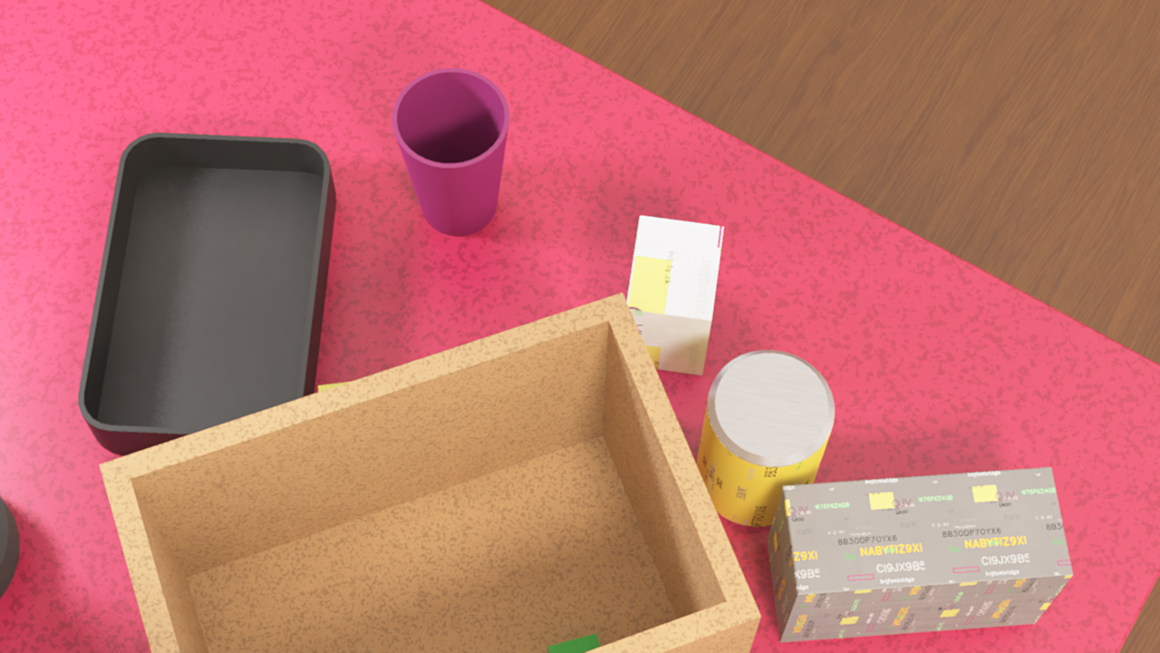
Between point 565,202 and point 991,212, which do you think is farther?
point 991,212

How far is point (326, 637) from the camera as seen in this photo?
3.701 feet

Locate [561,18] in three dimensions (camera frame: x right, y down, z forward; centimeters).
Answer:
(-2.3, -37.5, 226.8)

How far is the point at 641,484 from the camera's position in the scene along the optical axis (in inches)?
43.55

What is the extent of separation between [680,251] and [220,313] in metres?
0.308

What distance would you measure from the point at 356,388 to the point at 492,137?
0.262 m

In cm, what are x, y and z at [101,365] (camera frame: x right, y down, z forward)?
(-30.6, 2.5, 119.4)

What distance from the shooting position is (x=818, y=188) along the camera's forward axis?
1.272 meters

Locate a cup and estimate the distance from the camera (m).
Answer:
[452, 134], 1.235 m

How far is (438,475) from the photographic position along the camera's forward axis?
1.147 meters

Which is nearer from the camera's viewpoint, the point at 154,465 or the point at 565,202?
the point at 154,465

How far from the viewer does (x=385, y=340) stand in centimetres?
121.8

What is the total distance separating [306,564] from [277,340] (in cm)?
15.5

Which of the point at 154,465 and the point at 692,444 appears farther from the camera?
the point at 692,444

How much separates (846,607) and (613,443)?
0.592 ft

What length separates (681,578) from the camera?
3.522ft

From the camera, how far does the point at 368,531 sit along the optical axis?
3.799ft

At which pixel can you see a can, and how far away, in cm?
(762, 433), 107.3 cm

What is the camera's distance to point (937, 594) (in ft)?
3.501
